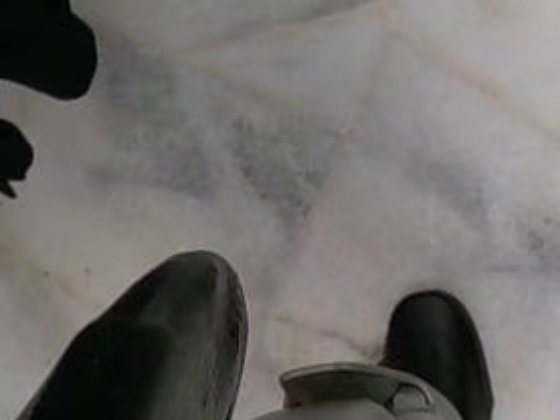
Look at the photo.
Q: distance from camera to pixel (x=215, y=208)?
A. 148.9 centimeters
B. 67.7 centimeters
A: B
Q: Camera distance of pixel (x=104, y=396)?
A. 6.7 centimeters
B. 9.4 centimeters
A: A
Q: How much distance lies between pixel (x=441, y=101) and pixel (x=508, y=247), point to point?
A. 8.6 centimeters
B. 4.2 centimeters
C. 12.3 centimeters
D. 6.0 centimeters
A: C
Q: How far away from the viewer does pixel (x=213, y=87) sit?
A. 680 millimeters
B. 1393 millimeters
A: A
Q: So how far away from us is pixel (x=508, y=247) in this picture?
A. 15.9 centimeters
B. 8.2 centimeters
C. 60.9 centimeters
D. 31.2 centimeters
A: C
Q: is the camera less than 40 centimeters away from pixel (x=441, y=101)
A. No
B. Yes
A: A
